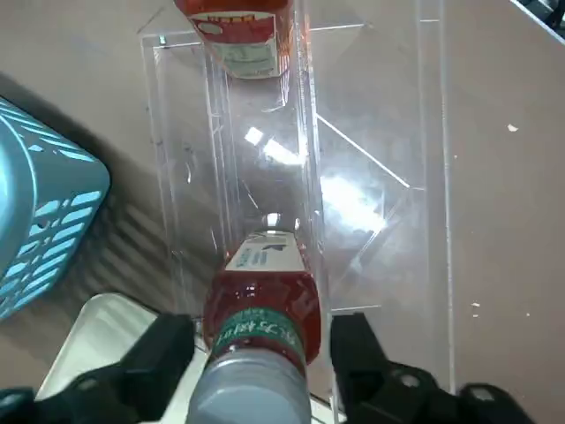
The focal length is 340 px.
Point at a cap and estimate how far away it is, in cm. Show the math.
Pixel: (250, 386)
Edge pixels: (196, 386), (306, 386)
Span in the image = 306 − 196 = 110 px
Actual span ≈ 3.6 cm
Depth = focal length × actual span ÷ span in the image = 340 × 3.6 ÷ 110 = 11.1 cm
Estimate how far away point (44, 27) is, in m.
0.353
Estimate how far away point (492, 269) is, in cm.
38.2
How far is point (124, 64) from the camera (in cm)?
35.7
